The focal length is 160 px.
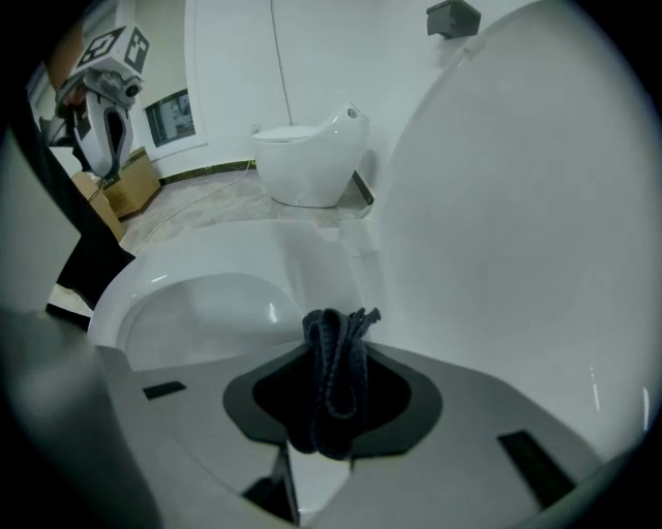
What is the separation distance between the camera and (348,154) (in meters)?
0.698

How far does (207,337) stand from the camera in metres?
0.238

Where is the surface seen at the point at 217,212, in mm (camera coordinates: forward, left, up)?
(900, 799, 373)

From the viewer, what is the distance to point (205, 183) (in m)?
1.130

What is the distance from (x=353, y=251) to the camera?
0.668 feet

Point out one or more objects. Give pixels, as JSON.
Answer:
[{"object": "dark cloth", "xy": [333, 372]}]

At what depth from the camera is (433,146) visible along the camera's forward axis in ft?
0.379

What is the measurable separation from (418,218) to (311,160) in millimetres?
766

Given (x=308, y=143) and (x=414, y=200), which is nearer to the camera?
(x=414, y=200)

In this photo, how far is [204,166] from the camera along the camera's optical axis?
3.852 ft

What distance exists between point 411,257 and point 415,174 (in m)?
0.092

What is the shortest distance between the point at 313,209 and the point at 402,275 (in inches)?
36.75

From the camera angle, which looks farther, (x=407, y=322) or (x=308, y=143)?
(x=308, y=143)

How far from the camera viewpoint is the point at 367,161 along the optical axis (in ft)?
3.330

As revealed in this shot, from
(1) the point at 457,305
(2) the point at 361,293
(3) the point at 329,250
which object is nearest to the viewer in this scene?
(1) the point at 457,305

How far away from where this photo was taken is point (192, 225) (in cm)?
81.0

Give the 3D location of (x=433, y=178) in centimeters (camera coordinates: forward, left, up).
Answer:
(12.5, -9.7, 8.6)

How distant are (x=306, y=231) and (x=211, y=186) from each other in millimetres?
1535
